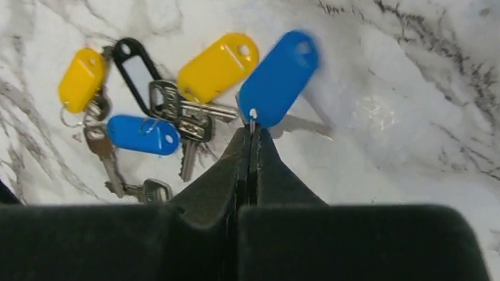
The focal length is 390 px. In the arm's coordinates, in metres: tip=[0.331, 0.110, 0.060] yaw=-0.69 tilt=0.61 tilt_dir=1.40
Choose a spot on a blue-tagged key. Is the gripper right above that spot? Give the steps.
Blue-tagged key: pixel (279, 75)
Where the gripper would land: (286, 96)
Error right in the image ≈ 0.005 m
Error up in the image ≈ 0.019 m
Image right, in the arm's axes = (cos(yaw), sin(yaw)) = (cos(-0.69), sin(-0.69)) = (0.771, -0.637)
Image up, in the arm's axes = (-sin(yaw), cos(yaw)) = (0.637, 0.771)
Move = error right × image right + error up × image up = 0.005 × (0.771, -0.637) + 0.019 × (0.637, 0.771) = (0.016, 0.011) m
Goal = tip + move = (0.331, 0.110) + (0.016, 0.011) = (0.347, 0.121) m
Distance to move = √(0.016² + 0.011²) = 0.019 m
Lined up (within 0.02 m)? 0.019 < 0.02, so yes
